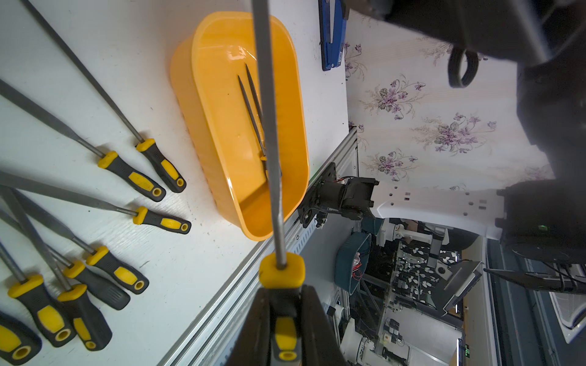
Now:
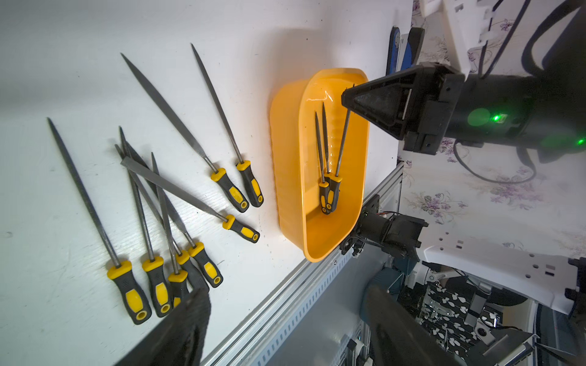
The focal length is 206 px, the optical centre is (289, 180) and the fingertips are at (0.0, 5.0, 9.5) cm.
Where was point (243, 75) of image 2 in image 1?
[117, 28]
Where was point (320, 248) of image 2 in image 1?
[268, 225]
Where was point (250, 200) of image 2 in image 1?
[167, 185]
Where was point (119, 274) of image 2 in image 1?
out of view
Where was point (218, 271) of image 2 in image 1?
[140, 275]
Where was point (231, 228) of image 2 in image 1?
[144, 222]
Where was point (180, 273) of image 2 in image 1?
[74, 289]
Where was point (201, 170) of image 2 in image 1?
[79, 157]
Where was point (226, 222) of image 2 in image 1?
[136, 216]
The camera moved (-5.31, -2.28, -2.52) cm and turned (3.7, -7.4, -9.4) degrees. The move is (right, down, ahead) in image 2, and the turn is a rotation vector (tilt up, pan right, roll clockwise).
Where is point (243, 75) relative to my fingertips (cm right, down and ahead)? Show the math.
Match in image 1: (117, 28)
Lens distortion: small
Without the rotation = (117, 28) rotated by (-3.7, 7.4, 9.4) degrees = (186, 38)
Shift in x = 186 - 243 = -57 px
Pixels from centre = 186 - 289 = -103 px
Depth = (focal length * move right - pixels from centre * move ahead) / shift = (206 * (-5.31) - (-103) * (-2.52)) / (-57) = (-1093.86 - 259.56) / (-57) = -1353.42 / (-57) = 23.7 cm
Right of the camera ≈ -5.3 cm
Down from the camera ≈ -11.3 cm
Offset = (right, down, depth) - fingertips = (-5.3, -11.3, 23.7) - (0.0, 5.0, 9.5) = (-5.3, -16.3, 14.2) cm
Between the fingers? no
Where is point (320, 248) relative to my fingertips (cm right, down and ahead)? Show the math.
Match in image 1: (268, 225)
Lens distortion: small
Without the rotation = (268, 225) rotated by (-3.7, 7.4, 9.4) degrees = (286, 237)
Shift in x = 286 - 320 = -34 px
Pixels from centre = 286 - 289 = -3 px
Depth = (focal length * move right - pixels from centre * move ahead) / shift = (206 * (-5.31) - (-3) * (-2.52)) / (-34) = (-1093.86 - 7.56) / (-34) = -1101.42 / (-34) = 32.4 cm
Right of the camera ≈ 4.8 cm
Down from the camera ≈ 10.1 cm
Offset = (right, down, depth) - fingertips = (4.8, 10.1, 32.4) - (0.0, 5.0, 9.5) = (4.8, 5.1, 22.9) cm
Between the fingers? no
